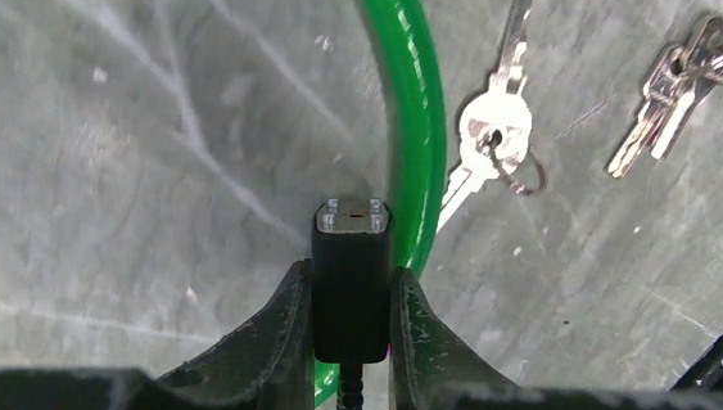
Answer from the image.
The 3D distance between pixel (21, 280) and pixel (167, 152) comes to 5.1cm.
Given pixel (167, 152) and pixel (152, 339), the farther one from the lens is pixel (152, 339).
From the viewpoint, pixel (573, 377) is farther than pixel (349, 316) by approximately 9.0cm.
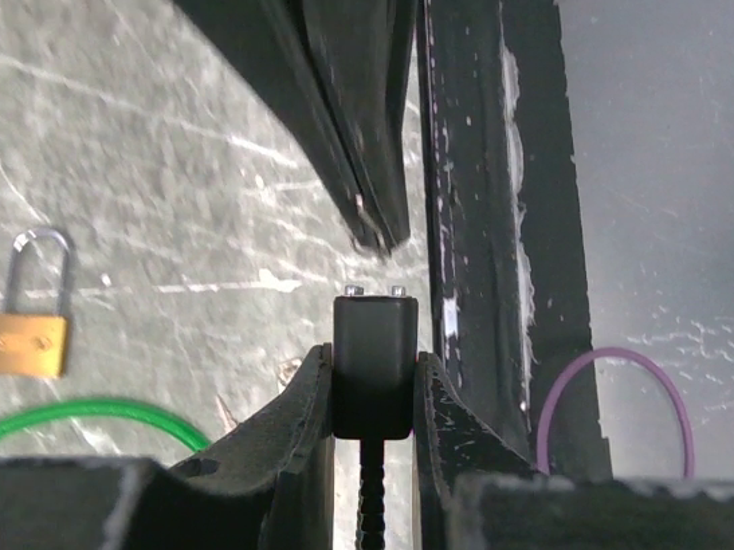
The 3D distance between pixel (326, 283) and pixel (349, 209) comes to 32.6cm.
Given pixel (326, 283) and pixel (349, 209), the farther one from the lens is pixel (326, 283).
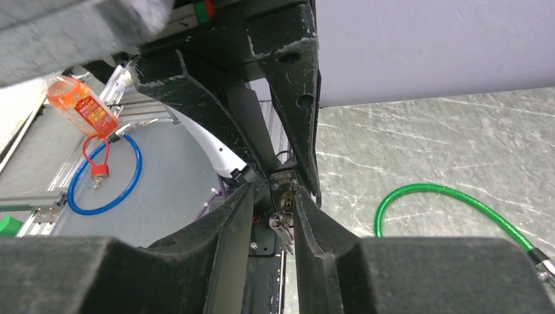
The 3D distance between pixel (171, 127) and pixel (41, 117) comes to 239.6cm.
Given pixel (111, 161) and pixel (91, 228), the farther one from the lens is pixel (111, 161).
